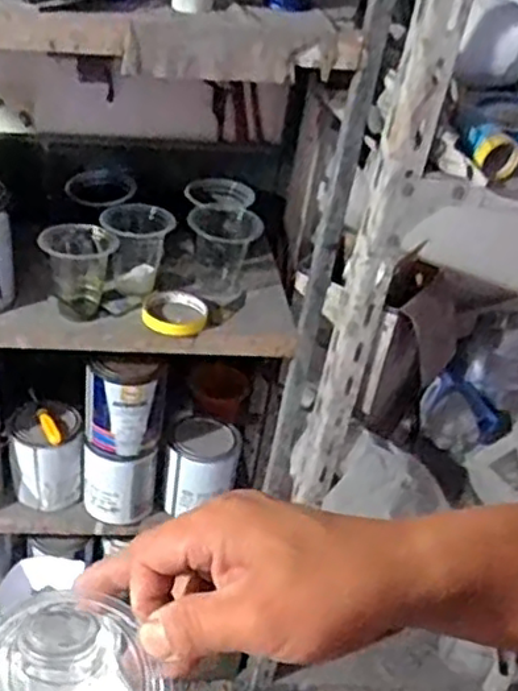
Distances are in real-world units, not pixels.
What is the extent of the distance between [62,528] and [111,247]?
464 mm

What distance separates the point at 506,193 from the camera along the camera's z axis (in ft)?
2.688

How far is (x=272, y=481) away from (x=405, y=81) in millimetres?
579

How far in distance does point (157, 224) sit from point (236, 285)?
0.474ft

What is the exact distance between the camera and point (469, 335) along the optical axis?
1261 mm

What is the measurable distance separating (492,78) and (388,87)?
165mm

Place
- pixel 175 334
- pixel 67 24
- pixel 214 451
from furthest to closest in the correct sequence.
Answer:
pixel 214 451
pixel 175 334
pixel 67 24

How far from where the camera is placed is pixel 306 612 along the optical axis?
0.289 metres

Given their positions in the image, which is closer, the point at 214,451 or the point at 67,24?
the point at 67,24

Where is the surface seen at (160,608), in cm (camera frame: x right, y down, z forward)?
(-4.2, 11.1, 31.0)

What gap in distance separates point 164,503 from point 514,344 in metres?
0.588

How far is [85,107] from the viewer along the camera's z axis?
41.99 inches

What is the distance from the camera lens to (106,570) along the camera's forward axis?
0.348 metres

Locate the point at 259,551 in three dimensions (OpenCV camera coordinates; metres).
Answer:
(-0.001, 0.081, 0.296)

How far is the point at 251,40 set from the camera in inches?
29.60

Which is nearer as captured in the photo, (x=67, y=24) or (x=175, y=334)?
(x=67, y=24)

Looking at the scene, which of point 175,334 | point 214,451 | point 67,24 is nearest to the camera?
point 67,24

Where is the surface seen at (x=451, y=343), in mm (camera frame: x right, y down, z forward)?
(289, 6, 1269)

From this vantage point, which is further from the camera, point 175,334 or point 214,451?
point 214,451

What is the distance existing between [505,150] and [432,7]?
0.157 meters

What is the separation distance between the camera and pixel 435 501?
3.305 feet

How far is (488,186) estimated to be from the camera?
31.84 inches

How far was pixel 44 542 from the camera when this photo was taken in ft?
3.826
